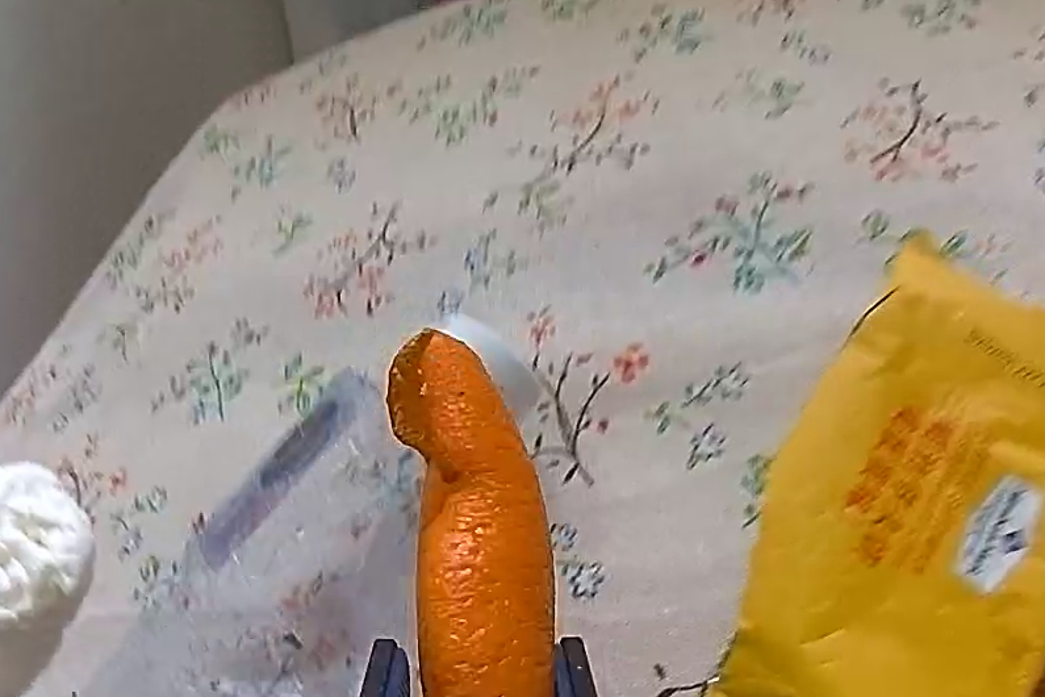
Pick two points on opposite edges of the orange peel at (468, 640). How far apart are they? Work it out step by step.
True size ≈ 1.8 cm
Endpoints: (415, 640), (555, 640)
Apparent size = 555 − 415 = 140 px
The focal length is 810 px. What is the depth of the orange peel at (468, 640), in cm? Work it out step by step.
Distance = focal length × true size / apparent size = 810 × 1.8 / 140 = 10.4 cm
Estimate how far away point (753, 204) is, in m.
0.239
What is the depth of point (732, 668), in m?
0.151
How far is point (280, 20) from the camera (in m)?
0.741
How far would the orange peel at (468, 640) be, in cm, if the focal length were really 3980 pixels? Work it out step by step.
Distance = focal length × true size / apparent size = 3980 × 1.8 / 140 = 51.2 cm
